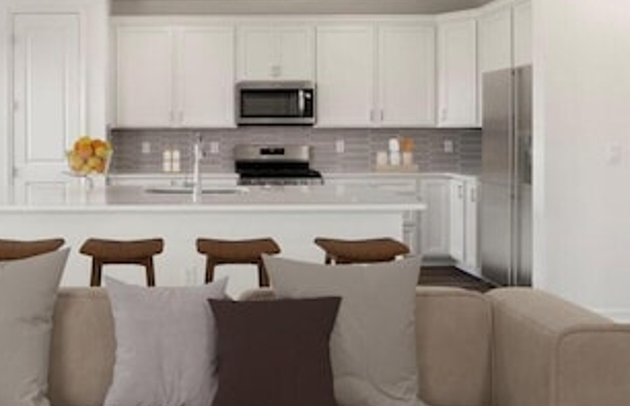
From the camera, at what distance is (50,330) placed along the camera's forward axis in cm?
236

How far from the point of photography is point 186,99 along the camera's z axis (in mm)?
7079

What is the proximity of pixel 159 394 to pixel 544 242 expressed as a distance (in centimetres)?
369

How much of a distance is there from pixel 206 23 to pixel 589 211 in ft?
12.3

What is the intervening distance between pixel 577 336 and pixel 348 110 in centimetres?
534

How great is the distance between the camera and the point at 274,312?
2.31 metres

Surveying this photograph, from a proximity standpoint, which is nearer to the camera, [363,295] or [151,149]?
[363,295]

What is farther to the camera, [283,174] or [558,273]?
[283,174]

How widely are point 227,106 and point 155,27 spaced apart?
1.04m

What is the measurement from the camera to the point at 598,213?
5.32m

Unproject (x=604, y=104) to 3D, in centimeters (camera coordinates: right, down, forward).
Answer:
(189, -68, 529)

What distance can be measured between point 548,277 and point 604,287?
1.17ft

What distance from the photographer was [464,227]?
7.09m

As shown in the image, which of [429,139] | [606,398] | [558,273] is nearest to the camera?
[606,398]

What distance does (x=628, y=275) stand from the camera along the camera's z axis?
5.47 meters

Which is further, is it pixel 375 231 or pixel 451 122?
pixel 451 122

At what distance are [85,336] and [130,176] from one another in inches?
183

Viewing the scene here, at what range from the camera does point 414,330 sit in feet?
8.36

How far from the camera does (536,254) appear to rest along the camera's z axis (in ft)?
18.0

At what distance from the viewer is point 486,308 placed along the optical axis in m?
2.63

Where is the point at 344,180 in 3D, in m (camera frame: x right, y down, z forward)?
(0.26, -0.23, 7.28)

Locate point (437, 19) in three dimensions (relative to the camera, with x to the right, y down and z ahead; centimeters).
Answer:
(117, -179, 734)

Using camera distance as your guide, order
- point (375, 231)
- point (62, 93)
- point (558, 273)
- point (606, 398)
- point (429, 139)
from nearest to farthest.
point (606, 398), point (375, 231), point (558, 273), point (62, 93), point (429, 139)
